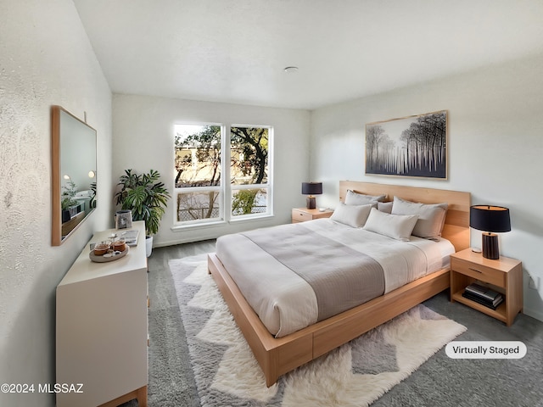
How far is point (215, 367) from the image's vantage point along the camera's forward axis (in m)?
1.89

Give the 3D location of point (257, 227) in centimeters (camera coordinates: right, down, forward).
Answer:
(-29, 49, 534)

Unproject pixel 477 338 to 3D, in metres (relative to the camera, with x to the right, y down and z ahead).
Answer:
(1.72, 1.13, 2.19)

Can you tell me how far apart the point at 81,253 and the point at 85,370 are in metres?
0.81

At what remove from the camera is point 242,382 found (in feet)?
5.75

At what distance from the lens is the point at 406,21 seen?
6.30 ft

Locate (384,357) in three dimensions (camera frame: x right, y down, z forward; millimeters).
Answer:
(853, 1159, 1964)

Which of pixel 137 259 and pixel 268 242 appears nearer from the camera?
pixel 137 259

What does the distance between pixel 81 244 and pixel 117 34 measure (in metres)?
1.74

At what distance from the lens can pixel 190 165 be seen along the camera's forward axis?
15.4 ft

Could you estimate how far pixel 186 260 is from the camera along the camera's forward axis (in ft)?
12.7

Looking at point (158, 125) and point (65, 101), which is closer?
point (65, 101)

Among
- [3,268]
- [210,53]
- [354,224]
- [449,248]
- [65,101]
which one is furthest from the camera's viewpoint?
[354,224]

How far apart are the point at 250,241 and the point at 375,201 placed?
203 centimetres

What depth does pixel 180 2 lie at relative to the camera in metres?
1.74

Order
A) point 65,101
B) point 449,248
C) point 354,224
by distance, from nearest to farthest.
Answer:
point 65,101 < point 449,248 < point 354,224

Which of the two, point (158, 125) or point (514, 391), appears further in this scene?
point (158, 125)

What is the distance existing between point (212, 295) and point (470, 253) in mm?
2824

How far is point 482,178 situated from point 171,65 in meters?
3.64

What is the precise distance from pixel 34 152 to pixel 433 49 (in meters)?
3.06

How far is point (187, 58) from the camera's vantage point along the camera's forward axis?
2641mm

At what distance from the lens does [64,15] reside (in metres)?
1.60

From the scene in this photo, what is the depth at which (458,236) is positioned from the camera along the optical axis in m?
3.10
